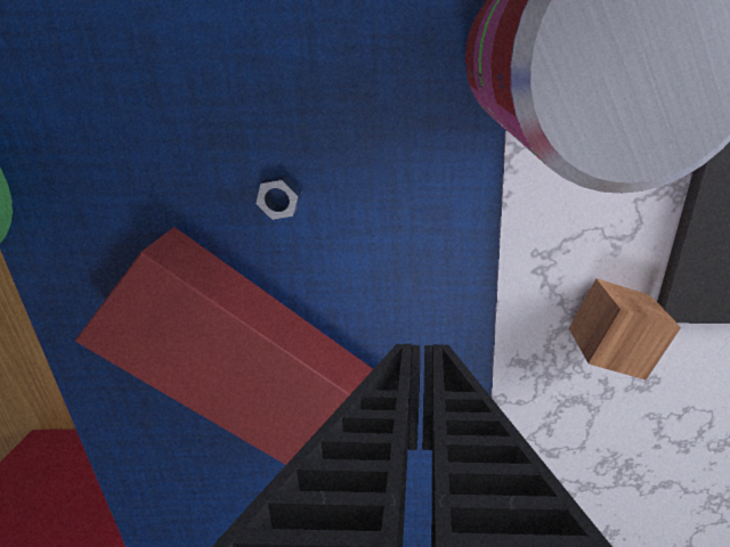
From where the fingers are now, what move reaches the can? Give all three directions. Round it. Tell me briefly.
Approximately 5 centimetres to the right, 6 centimetres up and 3 centimetres forward.
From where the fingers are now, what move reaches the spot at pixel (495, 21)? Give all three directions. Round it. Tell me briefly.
Approximately 2 centimetres to the right, 8 centimetres up and 7 centimetres forward.
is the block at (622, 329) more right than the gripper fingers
yep
